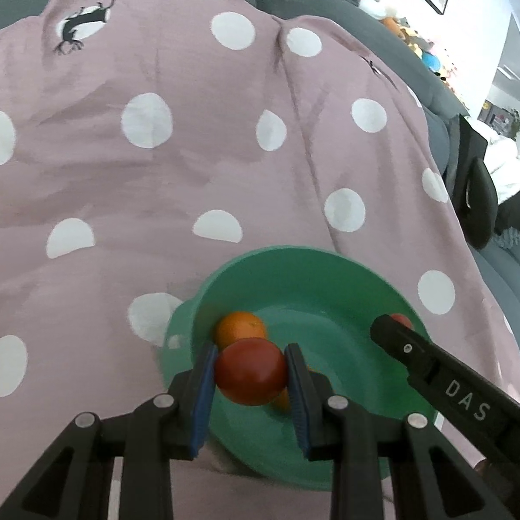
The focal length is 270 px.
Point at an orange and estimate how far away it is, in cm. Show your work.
Pixel: (240, 328)
Edges: (214, 335), (262, 322)
Apparent span = √((262 − 214)² + (335 − 322)²) = 50 px
True span ≈ 4.2 cm
Distance = focal length × true span / apparent span = 270 × 4.2 / 50 = 22.7 cm
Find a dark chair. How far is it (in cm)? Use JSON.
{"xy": [474, 205], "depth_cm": 63.4}
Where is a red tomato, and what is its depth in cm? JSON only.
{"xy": [251, 377], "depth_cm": 10.2}
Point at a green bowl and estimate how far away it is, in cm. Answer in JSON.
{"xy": [339, 278], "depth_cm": 25.5}
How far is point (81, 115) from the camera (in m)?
0.20
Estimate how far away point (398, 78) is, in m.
0.43
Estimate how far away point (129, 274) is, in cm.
24.2
